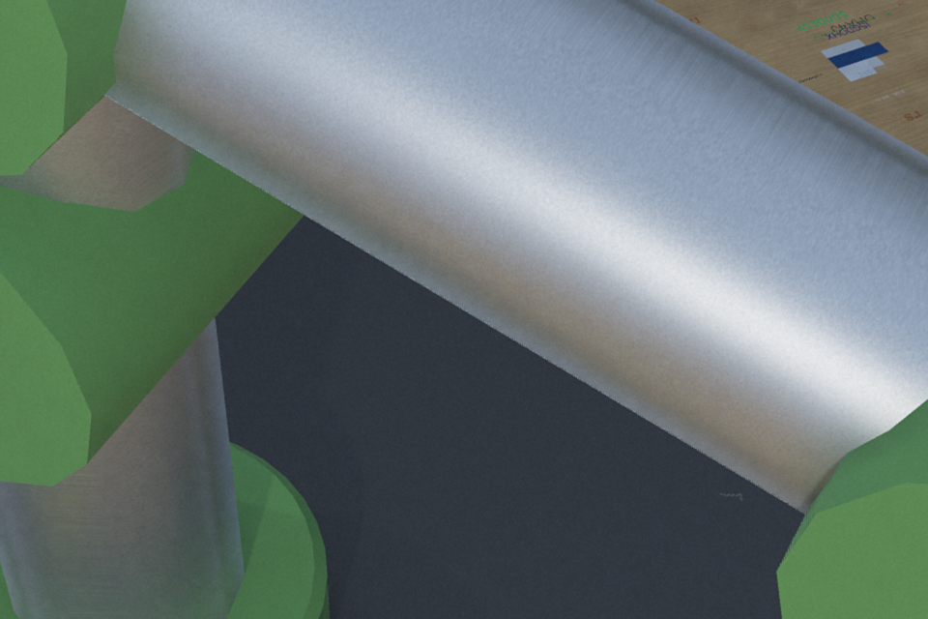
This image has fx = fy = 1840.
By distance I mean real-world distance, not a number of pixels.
Between point (789,192) and point (43,599), the distance is 302mm.
The distance between the lens and point (43,599) is 555mm.
By my estimate, point (269,277) is 743mm from the camera.
Seen from the camera, point (789,192) lies at a depth of 345mm.
Point (562,283) lies at roughly 354mm from the camera.
Point (3,587) lies at roughly 595mm from the camera.
Point (565,380) is at a depth of 708mm.
The real-world distance between point (269,277) and point (3,587) is approximately 193mm.
